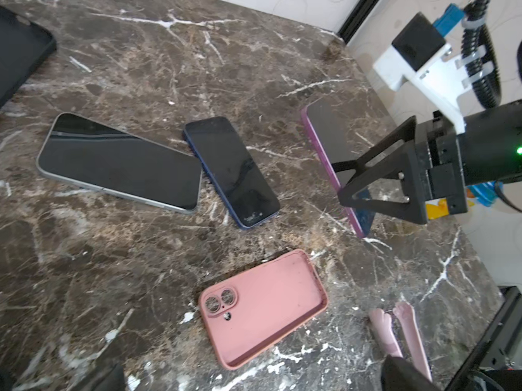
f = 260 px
If the purple-edged phone at (324, 130) is tapped gently on its right side as the camera sees it, so it shifts a bit, are the dark blue phone at (211, 135) and the purple-edged phone at (324, 130) further apart or closer together afterwards?
Closer together.
If the arm swaps the places of the purple-edged phone at (324, 130) and the dark blue phone at (211, 135), which way does the dark blue phone at (211, 135) travel in the image, right or left?
Right.
